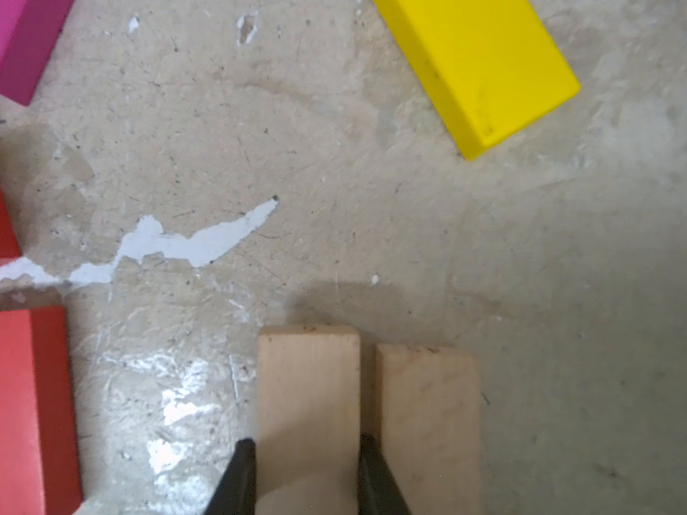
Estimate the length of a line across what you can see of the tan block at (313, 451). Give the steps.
Actual size ≈ 2.4 cm
Opposite edges: (255, 451), (358, 452)
Apparent size = √((358 - 255)² + (452 - 451)²) = 103 px
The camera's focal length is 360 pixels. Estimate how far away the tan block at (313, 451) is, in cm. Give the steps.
Depth = focal length · actual size / apparent size = 360 · 2.4 / 103 = 8.4 cm
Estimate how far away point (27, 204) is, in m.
0.119
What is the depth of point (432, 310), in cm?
10.6
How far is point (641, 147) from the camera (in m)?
0.103
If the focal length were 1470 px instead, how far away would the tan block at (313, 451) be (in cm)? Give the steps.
Depth = focal length · actual size / apparent size = 1470 · 2.4 / 103 = 34.3 cm
